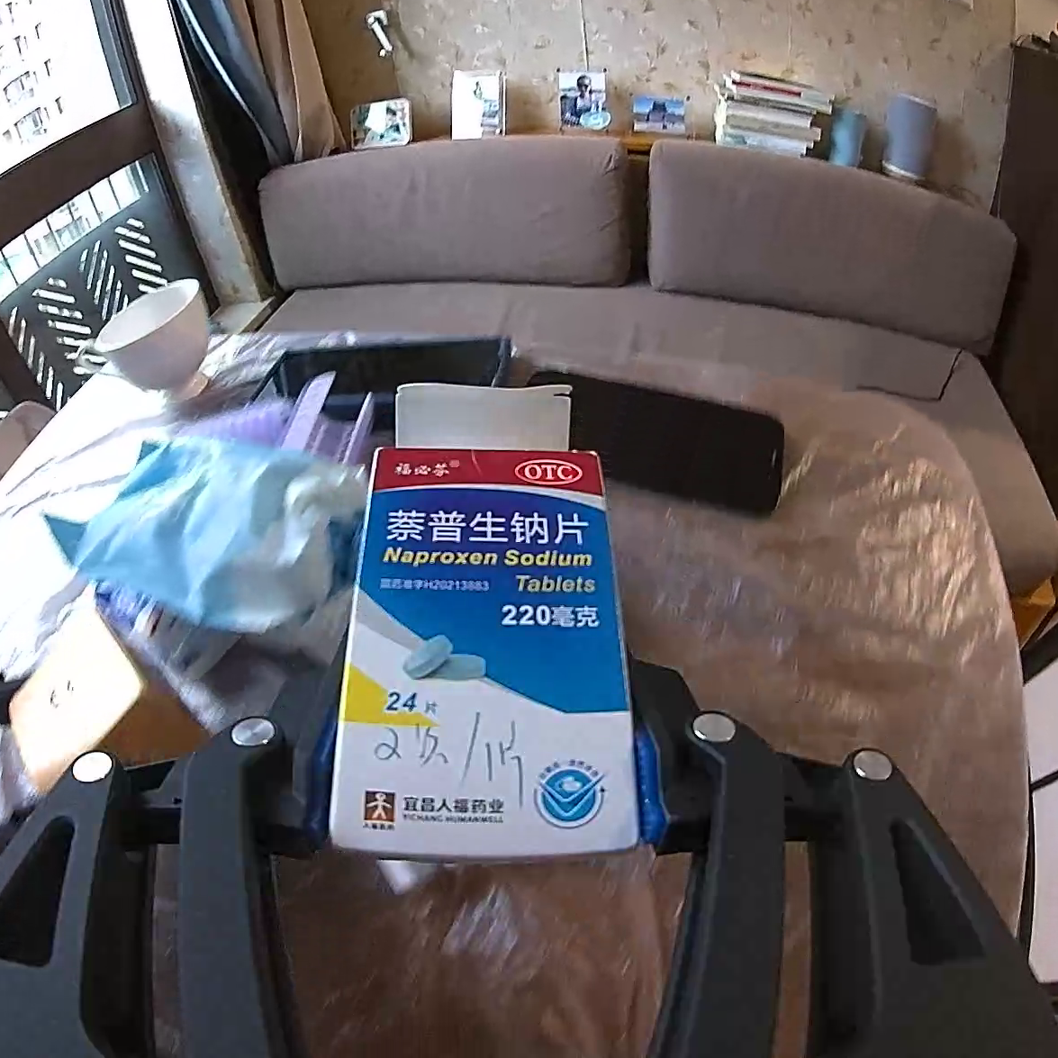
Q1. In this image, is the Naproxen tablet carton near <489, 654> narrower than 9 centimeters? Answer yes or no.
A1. Yes

